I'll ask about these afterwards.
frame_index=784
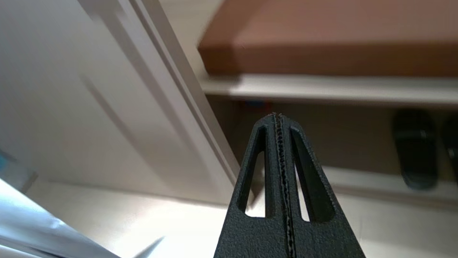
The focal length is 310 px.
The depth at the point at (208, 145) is 726 millimetres.
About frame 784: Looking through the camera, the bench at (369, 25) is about 567 millimetres away.
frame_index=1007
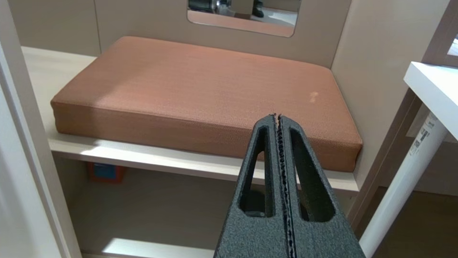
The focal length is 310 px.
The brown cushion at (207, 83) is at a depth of 793 millimetres.
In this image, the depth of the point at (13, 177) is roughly 586 millimetres.
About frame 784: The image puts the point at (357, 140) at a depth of 921 millimetres.
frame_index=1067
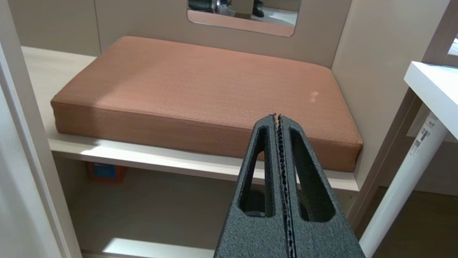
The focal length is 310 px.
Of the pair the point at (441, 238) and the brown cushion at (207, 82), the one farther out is the point at (441, 238).
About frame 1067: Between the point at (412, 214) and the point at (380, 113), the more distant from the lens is the point at (412, 214).
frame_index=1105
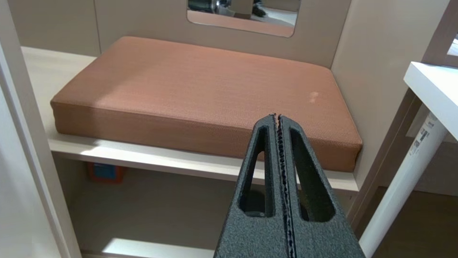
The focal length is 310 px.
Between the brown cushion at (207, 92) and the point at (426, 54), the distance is 464 millimetres.
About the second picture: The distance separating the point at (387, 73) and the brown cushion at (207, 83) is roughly 418 millimetres.
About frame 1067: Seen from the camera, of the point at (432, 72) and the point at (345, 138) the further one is the point at (345, 138).
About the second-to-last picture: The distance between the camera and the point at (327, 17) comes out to 947 millimetres.
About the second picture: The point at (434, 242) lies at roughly 1049 millimetres from the camera.
